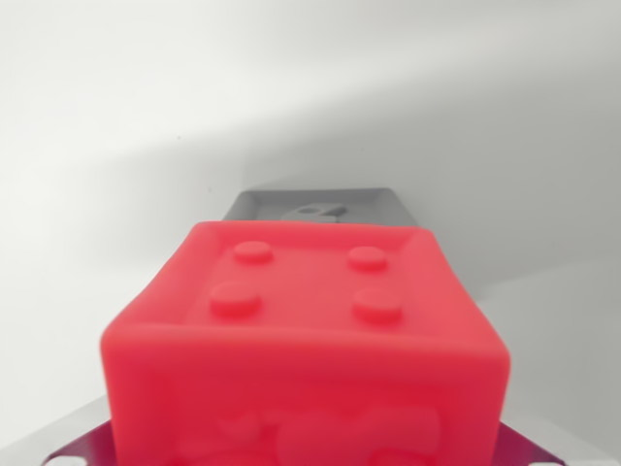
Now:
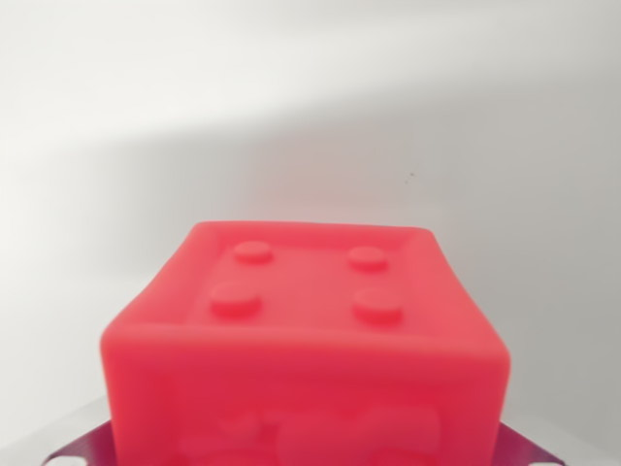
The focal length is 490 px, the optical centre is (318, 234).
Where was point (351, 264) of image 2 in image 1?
moved
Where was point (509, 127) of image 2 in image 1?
out of view
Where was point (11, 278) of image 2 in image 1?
out of view
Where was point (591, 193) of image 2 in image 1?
out of view
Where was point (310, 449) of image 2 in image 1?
moved
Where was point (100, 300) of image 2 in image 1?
out of view
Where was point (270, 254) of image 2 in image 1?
moved
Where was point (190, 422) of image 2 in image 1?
moved
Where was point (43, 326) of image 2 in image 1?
out of view
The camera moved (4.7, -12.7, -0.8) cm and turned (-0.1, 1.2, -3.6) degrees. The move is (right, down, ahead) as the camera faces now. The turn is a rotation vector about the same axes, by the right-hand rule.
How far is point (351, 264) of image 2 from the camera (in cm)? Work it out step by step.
Match in image 1: it moved, so can't triangulate
Depth ≈ 9.2 cm
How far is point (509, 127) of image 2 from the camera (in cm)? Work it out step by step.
Match in image 1: out of view, so can't triangulate
Depth ≈ 14.0 cm
